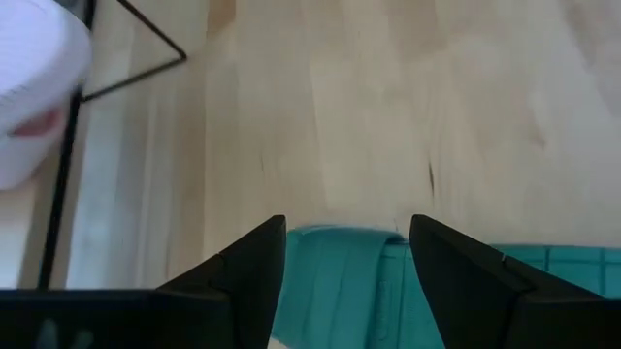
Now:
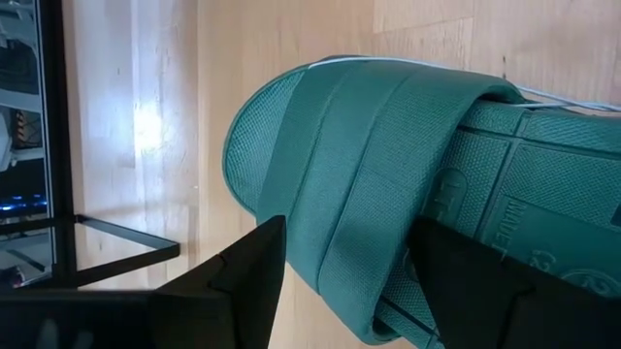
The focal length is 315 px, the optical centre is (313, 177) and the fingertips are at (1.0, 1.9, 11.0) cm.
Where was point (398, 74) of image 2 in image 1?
[349, 236]
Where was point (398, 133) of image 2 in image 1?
[356, 265]
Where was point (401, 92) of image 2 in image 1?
[353, 245]
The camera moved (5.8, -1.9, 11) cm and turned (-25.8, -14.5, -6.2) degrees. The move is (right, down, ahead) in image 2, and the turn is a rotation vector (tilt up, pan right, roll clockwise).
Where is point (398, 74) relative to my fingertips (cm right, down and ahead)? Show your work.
Match in image 1: (349, 236)
Lens distortion: small
With the camera's turn undone = (349, 236) rotated by (25.8, 14.5, 6.2) degrees = (437, 99)
Disparity in x = 437 − 398 = 39 px
Pixels from centre = 437 − 313 = 124 px
Depth = (focal length × move right − pixels from centre × move ahead) / disparity = (315 × 5.8 − 124 × 11) / 39 = (1827 − 1364) / 39 = 463 / 39 = 11.9 cm
Right of the camera = (x − centre x) × depth / focal length = (398 − 313) × 11.9 / 315 = 3.2 cm
Down from the camera = (y − centre y) × depth / focal length = (74 − 177) × 11.9 / 315 = -3.9 cm
Offset = (right, down, depth) − fingertips = (3.2, -3.9, 11.9) − (1.0, 1.9, 11.0) = (2.2, -5.8, 0.9) cm
Between the fingers? no
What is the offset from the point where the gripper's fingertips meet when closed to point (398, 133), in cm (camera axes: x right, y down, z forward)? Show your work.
Match in image 1: (356, 265)
Lens distortion: small
With the camera's turn undone = (356, 265) rotated by (25.8, 14.5, 6.2) degrees = (438, 130)
Disparity in x = 438 − 398 = 40 px
Pixels from centre = 438 − 313 = 125 px
Depth = (focal length × move right − pixels from centre × move ahead) / disparity = (315 × 5.8 − 125 × 11) / 40 = (1827 − 1375) / 40 = 452 / 40 = 11.3 cm
Right of the camera = (x − centre x) × depth / focal length = (398 − 313) × 11.3 / 315 = 3.0 cm
Down from the camera = (y − centre y) × depth / focal length = (133 − 177) × 11.3 / 315 = -1.6 cm
Offset = (right, down, depth) − fingertips = (3.0, -1.6, 11.3) − (1.0, 1.9, 11.0) = (2.0, -3.5, 0.3) cm
Between the fingers? no
